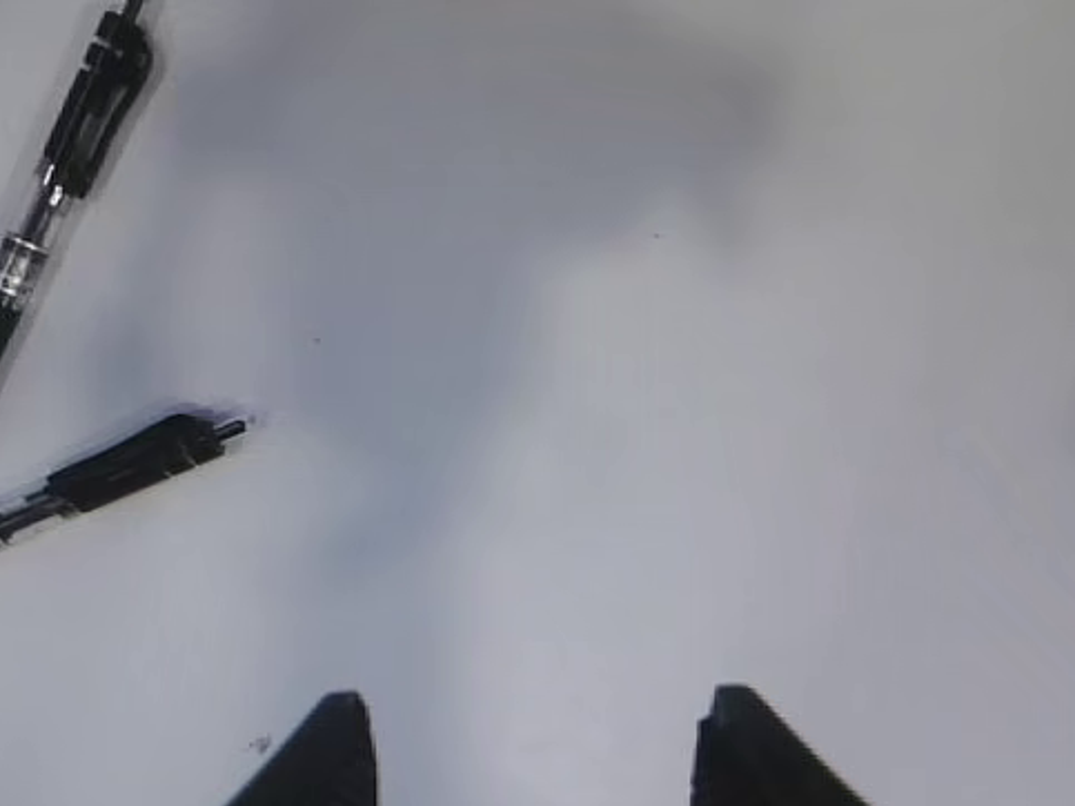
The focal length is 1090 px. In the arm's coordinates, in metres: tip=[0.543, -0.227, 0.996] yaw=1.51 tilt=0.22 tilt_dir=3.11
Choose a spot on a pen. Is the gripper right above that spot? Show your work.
Pen: at (116, 67)
Going straight down, the gripper lands at: (518, 439)
Offset right in the picture ≈ -0.108 m
Offset up in the picture ≈ 0.102 m
Picture right, in the arm's axes = (cos(yaw), sin(yaw)) = (cos(1.51), sin(1.51)) = (0.061, 0.998)
Picture up, in the arm's axes = (-sin(yaw), cos(yaw)) = (-0.998, 0.061)
Move = offset right × picture right + offset up × picture up = -0.108 × (0.061, 0.998) + 0.102 × (-0.998, 0.061) = (-0.108, -0.102) m
Target = tip + move = (0.543, -0.227) + (-0.108, -0.102) = (0.435, -0.329) m
Length of the move = √((-0.108)² + (-0.102)²) = 0.149 m
Lined up (within 0.02 m)? 0.149 ≥ 0.02, so no
